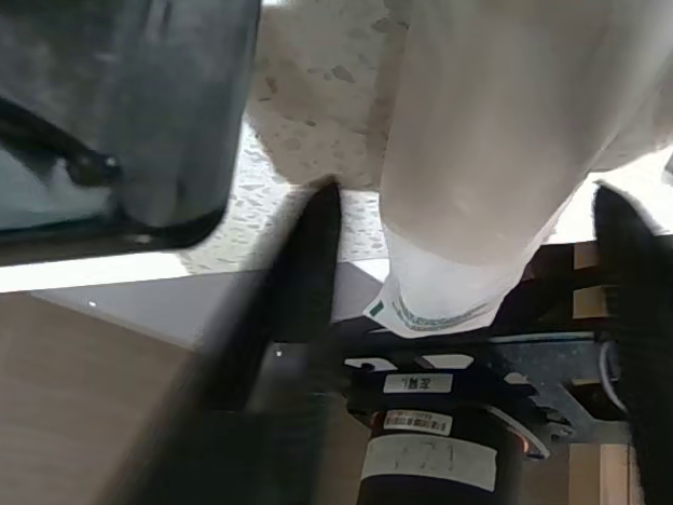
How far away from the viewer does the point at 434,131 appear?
109 mm

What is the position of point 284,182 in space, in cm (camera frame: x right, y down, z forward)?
(-1.1, -1.5, 15.5)

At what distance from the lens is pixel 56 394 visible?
1586 mm

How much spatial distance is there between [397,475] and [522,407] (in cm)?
8.0

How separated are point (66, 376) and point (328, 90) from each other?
1.625 metres

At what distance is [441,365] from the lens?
14.52 inches

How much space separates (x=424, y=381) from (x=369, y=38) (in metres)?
0.290

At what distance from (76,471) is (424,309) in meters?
1.621

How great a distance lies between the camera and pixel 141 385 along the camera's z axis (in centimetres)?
175.2

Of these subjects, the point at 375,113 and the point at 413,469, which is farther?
the point at 413,469

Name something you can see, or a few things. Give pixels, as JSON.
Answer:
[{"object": "white toiletry packet", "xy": [477, 54]}]

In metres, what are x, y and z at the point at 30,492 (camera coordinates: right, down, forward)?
(-0.627, 0.496, 1.520)

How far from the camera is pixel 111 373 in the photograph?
1.686 m

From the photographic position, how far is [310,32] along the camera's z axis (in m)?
0.106

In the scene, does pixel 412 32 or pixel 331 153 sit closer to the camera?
pixel 412 32

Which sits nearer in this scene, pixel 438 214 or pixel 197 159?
pixel 197 159

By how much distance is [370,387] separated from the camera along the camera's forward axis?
0.398 metres

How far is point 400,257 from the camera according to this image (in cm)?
15.4
